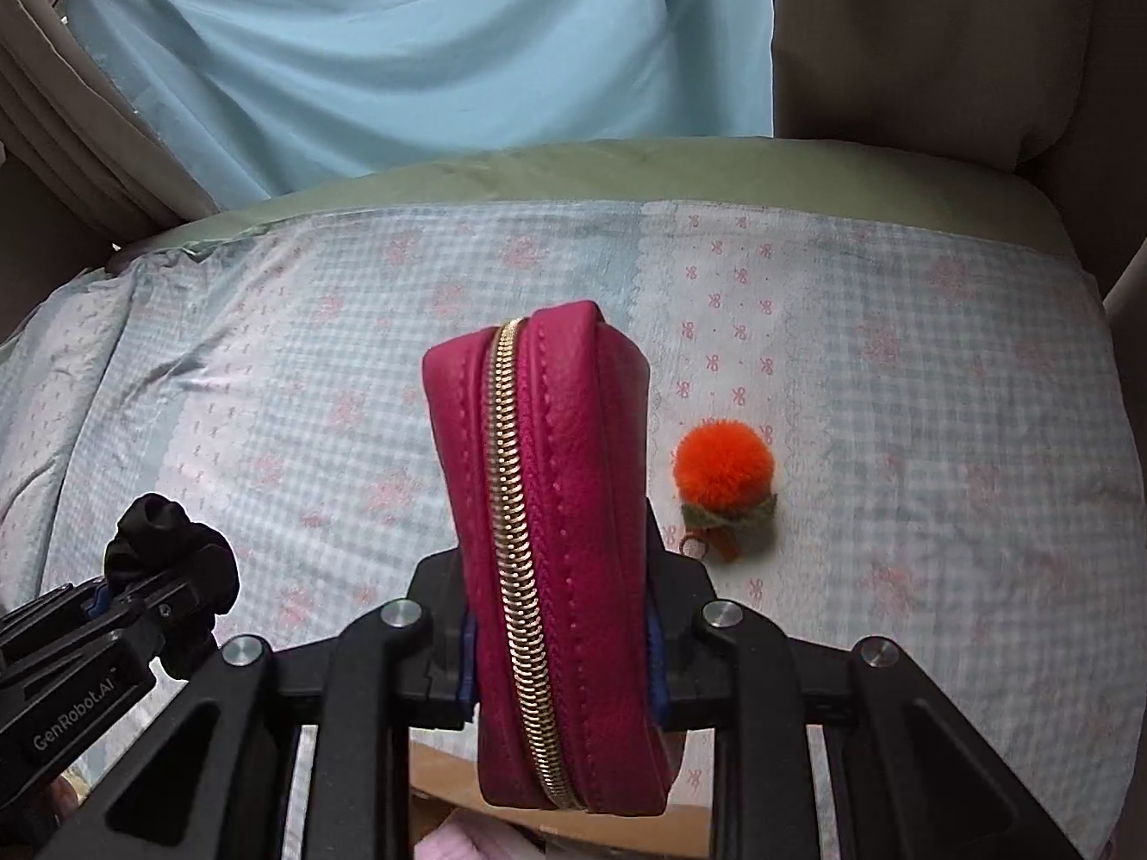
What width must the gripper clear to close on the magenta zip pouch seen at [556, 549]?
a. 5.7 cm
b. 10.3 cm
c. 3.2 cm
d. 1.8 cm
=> c.
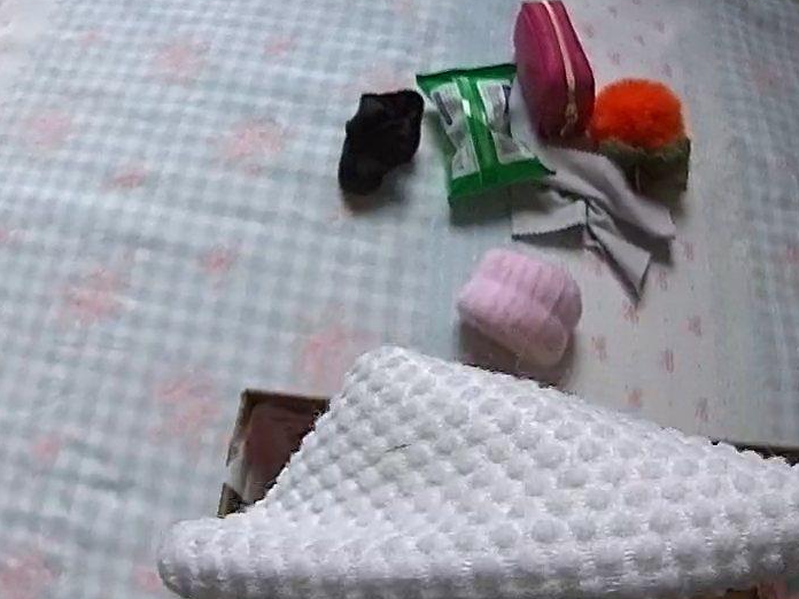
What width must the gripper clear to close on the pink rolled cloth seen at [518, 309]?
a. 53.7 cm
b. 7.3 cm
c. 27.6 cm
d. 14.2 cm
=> b.
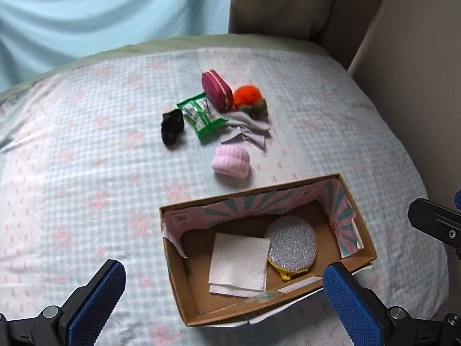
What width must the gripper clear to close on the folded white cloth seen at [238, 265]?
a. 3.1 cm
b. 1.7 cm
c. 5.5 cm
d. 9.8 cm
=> d.
